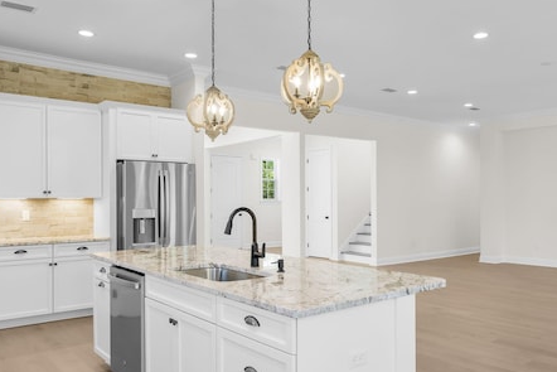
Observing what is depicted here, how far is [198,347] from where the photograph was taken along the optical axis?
8.32 ft

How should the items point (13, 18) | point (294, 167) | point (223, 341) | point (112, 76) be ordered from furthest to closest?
point (294, 167)
point (112, 76)
point (13, 18)
point (223, 341)

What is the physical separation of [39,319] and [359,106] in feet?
19.3

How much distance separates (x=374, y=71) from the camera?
6242 millimetres

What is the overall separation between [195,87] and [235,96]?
0.94 meters

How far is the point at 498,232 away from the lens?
939 cm

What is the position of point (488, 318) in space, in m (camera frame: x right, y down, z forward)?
(2.30, 1.45, 5.14)

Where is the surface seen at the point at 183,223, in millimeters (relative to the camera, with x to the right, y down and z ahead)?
(-1124, 454, 5847)

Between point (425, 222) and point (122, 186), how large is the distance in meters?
6.65

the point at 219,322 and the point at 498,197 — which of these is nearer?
the point at 219,322

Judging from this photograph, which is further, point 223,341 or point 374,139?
point 374,139

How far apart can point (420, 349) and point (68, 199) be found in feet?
14.2

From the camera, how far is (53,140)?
551 centimetres

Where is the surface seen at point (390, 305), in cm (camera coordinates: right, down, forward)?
(53, 56, 224)

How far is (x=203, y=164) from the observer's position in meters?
6.24

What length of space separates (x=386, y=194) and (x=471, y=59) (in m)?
3.99

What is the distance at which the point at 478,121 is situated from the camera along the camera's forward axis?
10.1m

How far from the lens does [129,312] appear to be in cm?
328

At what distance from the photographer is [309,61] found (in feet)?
9.49

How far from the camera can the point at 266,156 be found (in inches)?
489

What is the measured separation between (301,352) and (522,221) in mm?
8633

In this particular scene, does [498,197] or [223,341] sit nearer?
[223,341]

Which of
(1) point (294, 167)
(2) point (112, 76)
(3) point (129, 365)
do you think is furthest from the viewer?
(1) point (294, 167)
